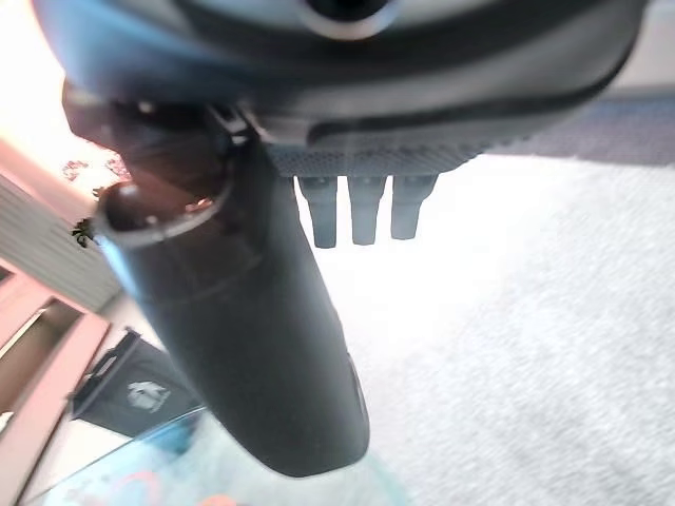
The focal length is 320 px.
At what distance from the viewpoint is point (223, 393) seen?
6.5 cm

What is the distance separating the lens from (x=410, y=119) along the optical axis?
0.180 ft

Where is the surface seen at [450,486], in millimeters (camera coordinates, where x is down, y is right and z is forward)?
(314, 162, 444)

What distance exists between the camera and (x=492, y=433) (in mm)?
455

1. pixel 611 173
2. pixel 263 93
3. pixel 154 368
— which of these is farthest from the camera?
pixel 154 368

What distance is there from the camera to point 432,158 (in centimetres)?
6.8

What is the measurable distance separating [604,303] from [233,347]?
58.5 cm

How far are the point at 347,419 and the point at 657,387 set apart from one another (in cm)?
49.1

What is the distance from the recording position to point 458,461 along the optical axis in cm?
46.0

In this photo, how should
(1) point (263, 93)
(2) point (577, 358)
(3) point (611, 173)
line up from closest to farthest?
(1) point (263, 93) → (2) point (577, 358) → (3) point (611, 173)

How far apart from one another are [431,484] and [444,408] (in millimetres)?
112

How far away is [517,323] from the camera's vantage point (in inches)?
21.20

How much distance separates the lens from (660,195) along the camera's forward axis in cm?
51.4

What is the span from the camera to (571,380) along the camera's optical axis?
0.43 metres

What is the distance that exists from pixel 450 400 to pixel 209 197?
0.58 metres

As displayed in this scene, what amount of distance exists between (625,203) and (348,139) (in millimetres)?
702

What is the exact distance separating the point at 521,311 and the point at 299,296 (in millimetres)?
588

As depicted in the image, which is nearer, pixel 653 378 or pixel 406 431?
pixel 653 378

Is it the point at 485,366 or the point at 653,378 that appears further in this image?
the point at 485,366

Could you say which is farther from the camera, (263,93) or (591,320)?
(591,320)

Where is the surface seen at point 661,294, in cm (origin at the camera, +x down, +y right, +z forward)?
(4.4, 44.2, 42.5)

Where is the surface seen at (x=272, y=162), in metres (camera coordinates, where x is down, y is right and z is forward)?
(-0.020, -0.013, 0.064)

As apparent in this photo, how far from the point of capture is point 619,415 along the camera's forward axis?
1.231 ft
